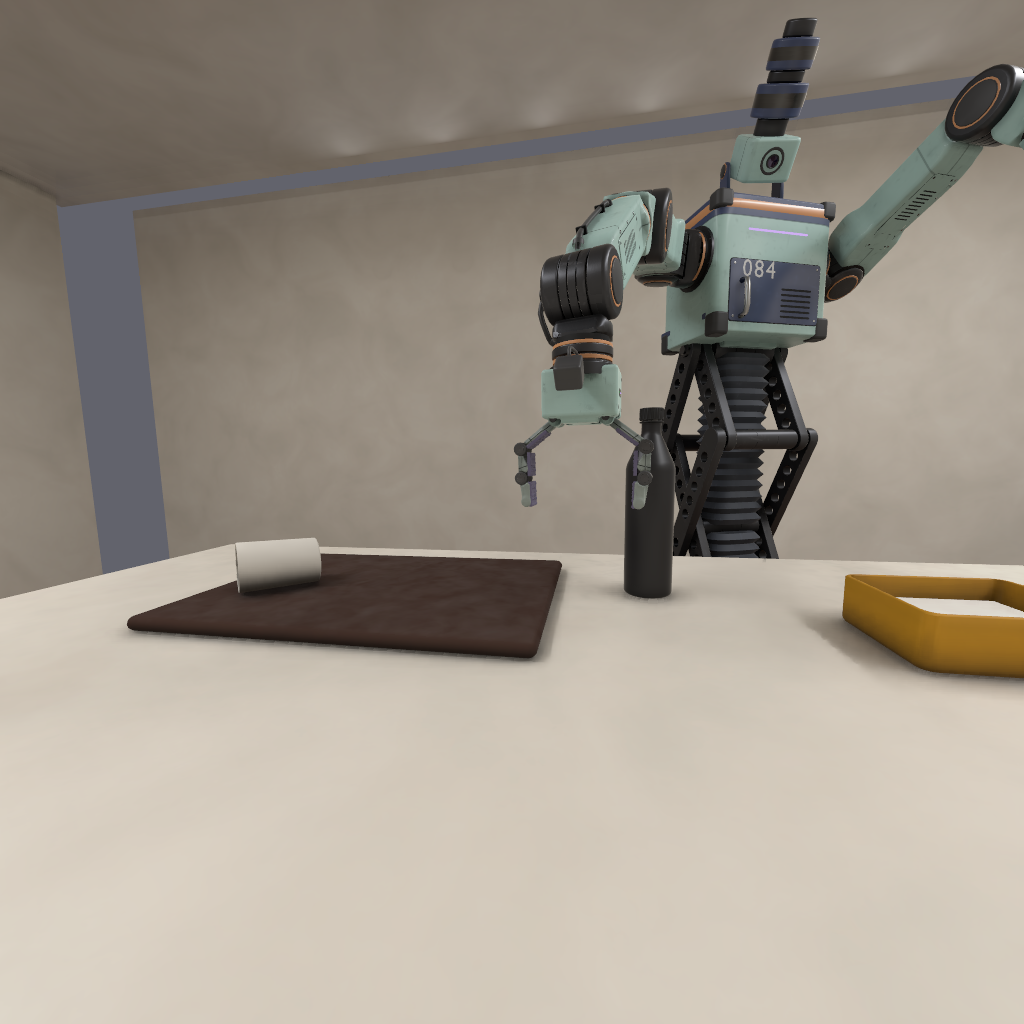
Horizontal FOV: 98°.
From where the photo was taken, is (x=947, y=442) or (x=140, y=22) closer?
(x=140, y=22)

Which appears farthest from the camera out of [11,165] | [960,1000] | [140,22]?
[11,165]

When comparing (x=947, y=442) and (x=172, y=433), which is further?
(x=172, y=433)

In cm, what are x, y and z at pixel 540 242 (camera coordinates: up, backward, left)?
(151.3, -247.8, -16.0)

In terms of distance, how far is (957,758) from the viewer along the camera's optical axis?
0.282 m

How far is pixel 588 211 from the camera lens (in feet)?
7.921

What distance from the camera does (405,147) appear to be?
2284mm

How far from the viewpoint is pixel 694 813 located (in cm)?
24.1

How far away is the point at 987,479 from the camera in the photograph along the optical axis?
2.228 meters

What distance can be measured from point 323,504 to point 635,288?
7.575 feet

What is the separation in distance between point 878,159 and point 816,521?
1.792 metres

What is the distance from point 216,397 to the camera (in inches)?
116.83

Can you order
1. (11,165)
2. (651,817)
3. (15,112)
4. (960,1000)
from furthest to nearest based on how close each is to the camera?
(11,165) → (15,112) → (651,817) → (960,1000)

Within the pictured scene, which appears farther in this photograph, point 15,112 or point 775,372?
point 15,112

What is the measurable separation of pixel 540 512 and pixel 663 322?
1.254m

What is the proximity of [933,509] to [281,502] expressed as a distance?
12.469ft

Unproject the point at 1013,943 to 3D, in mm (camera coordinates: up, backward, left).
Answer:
(-172, -175, -199)

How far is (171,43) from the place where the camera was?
5.586ft

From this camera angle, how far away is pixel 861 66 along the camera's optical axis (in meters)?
1.840

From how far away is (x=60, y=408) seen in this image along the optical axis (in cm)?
270.0

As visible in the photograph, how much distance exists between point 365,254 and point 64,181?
5.627ft

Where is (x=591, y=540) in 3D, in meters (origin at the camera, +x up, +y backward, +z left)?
(-0.170, -2.627, -0.473)

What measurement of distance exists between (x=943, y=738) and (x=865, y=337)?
2.675m
